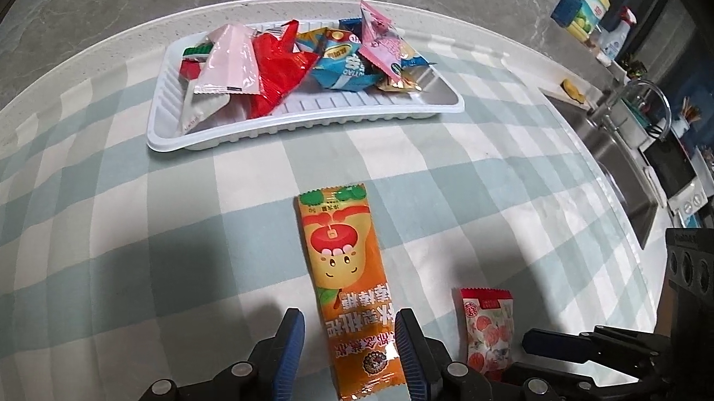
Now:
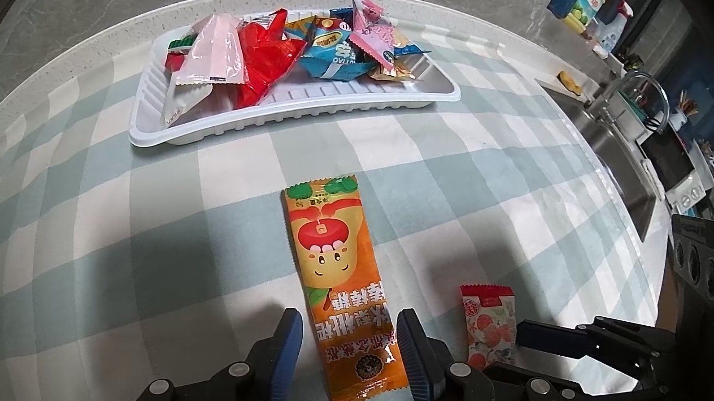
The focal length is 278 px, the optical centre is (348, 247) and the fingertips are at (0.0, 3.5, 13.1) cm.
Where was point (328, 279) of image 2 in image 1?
[338, 280]
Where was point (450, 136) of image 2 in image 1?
[454, 146]
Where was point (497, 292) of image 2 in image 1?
[496, 295]
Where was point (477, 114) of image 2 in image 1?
[481, 125]
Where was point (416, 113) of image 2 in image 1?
[422, 123]
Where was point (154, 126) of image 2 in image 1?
[171, 132]
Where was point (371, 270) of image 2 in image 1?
[378, 272]
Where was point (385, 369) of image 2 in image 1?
[390, 365]
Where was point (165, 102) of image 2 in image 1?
[182, 109]
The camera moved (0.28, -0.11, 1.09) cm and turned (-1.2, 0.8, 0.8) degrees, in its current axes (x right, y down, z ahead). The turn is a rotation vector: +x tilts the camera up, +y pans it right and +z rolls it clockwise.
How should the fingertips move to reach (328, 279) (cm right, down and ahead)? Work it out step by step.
Same point in image 1: (338, 280)
Lens distortion: small
With the camera's turn undone = (338, 280) rotated by (1.2, -0.8, -0.8) degrees = (335, 274)
Disparity in x = 335 - 328 = 7 px, too small to triangulate
Estimated depth: about 14.1 cm
Right of the camera = (x - centre x) * depth / focal length = (328 - 348) * 14.1 / 278 = -1.0 cm
Down from the camera = (y - centre y) * depth / focal length = (279 - 247) * 14.1 / 278 = 1.6 cm
Offset = (right, down, depth) - fingertips = (-1.0, 1.6, 14.1) - (0.0, 3.5, 13.1) = (-1.0, -1.9, 1.0) cm
Is that point where the fingertips would close? no
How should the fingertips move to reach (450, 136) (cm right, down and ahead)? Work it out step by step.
Same point in image 1: (454, 146)
Lens distortion: too large to triangulate
Estimated depth: about 22.5 cm
Right of the camera: about 9.2 cm
Down from the camera: about -10.0 cm
Offset = (right, down, depth) - fingertips = (9.2, -10.0, 22.5) - (0.0, 3.5, 13.1) = (9.2, -13.5, 9.4) cm
Is that point where the fingertips would close? no
